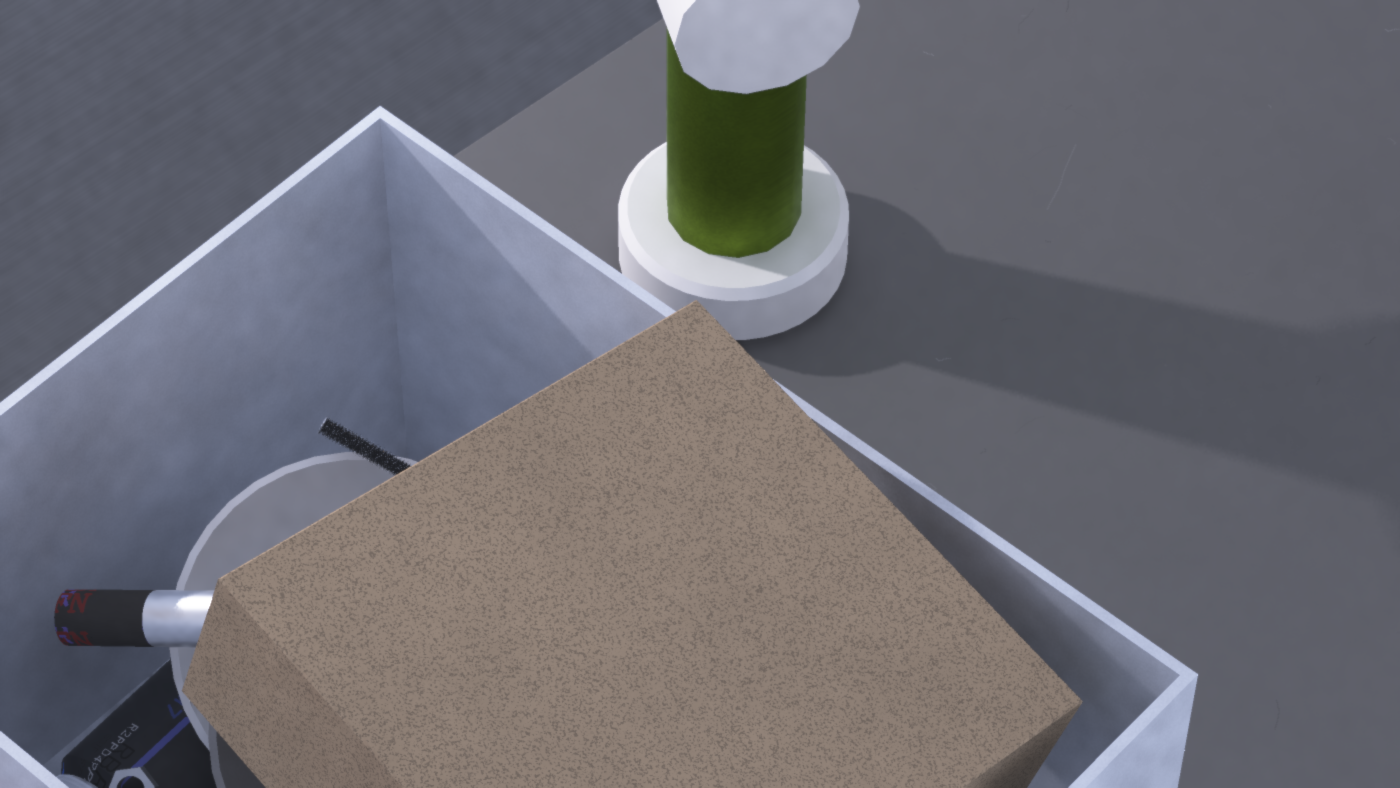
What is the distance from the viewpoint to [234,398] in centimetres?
161.9

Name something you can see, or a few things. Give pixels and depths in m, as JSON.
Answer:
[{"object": "battery", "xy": [131, 617], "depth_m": 1.502}]

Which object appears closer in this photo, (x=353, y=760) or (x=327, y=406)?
(x=353, y=760)

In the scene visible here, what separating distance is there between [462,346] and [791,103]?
0.183m

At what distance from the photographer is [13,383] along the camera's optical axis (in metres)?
2.306

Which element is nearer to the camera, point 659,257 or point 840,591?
point 840,591

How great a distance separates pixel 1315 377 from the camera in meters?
1.794

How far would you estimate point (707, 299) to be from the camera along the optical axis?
178.0cm

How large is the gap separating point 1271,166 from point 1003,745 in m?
0.544

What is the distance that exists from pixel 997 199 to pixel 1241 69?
143 mm

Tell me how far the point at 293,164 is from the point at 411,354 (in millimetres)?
693

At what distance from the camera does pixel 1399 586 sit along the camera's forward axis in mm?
1724

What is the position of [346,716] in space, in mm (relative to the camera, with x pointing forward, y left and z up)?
(1335, 115, -105)

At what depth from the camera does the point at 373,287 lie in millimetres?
1657

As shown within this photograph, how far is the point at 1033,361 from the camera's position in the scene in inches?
70.81

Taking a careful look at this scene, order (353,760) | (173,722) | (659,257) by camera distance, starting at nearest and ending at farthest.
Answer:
(353,760) → (173,722) → (659,257)

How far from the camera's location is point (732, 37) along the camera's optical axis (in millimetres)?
1658

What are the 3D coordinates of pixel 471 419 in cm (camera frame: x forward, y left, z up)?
(169.3, 9.5, -1.1)
